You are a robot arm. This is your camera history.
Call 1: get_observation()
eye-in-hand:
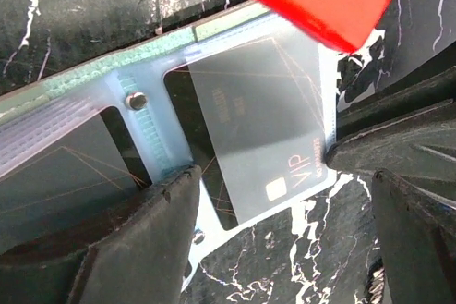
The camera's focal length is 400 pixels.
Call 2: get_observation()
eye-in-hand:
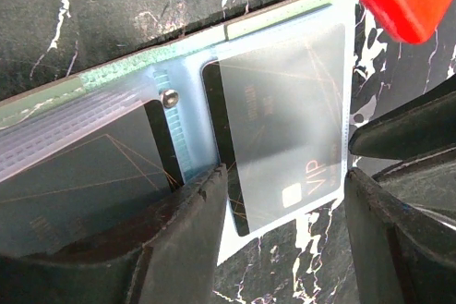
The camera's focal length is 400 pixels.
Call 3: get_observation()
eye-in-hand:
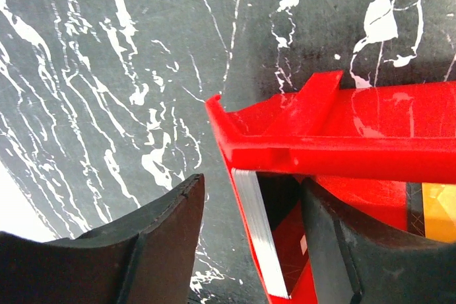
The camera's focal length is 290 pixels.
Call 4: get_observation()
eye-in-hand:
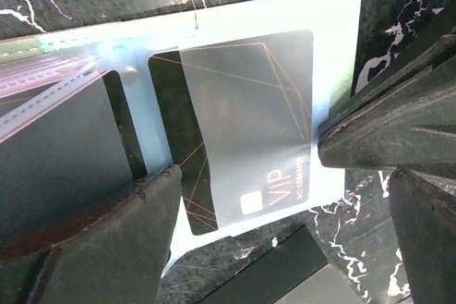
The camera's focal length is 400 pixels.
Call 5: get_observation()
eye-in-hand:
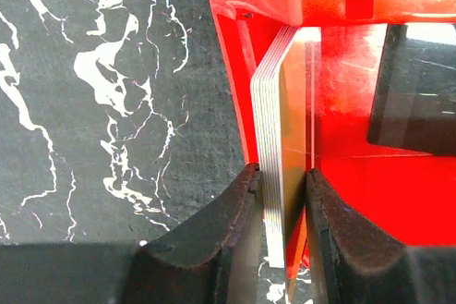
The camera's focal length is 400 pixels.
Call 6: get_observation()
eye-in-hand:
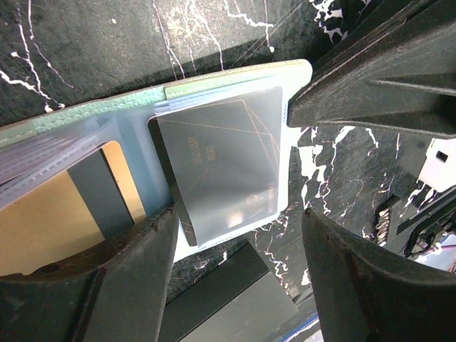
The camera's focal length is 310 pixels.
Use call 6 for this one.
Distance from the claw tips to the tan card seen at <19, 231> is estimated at 3.5 in.
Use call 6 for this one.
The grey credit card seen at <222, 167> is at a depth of 5.5 in.
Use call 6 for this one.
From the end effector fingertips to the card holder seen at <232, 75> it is 2.5 in.
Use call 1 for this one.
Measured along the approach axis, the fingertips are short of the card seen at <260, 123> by 0.7 in.
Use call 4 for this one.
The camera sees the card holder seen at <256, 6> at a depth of 5.1 in.
